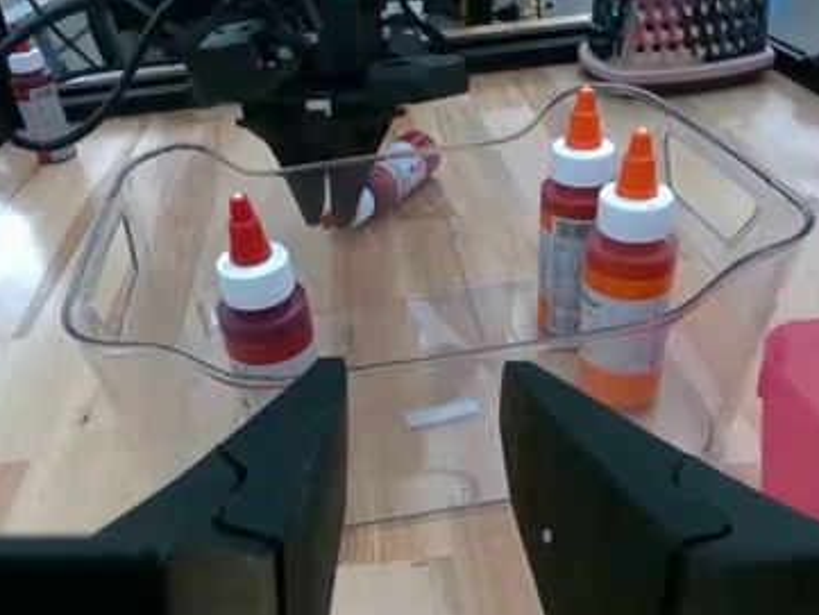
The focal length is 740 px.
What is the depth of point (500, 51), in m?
0.753
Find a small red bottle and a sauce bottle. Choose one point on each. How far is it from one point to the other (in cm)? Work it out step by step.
Small red bottle: pixel (262, 314), depth ≈ 25.7 cm
Sauce bottle: pixel (631, 259), depth ≈ 27.8 cm
Offset across the image ≈ 13.8 cm
Depth offset = 27.8 − 25.7 = 2.1 cm
Total distance = √(offset across the image² + depth offset²) = √(13.8² + 2.1²) = 14.0 cm
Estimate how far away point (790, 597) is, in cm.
4.4
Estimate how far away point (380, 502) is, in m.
0.292
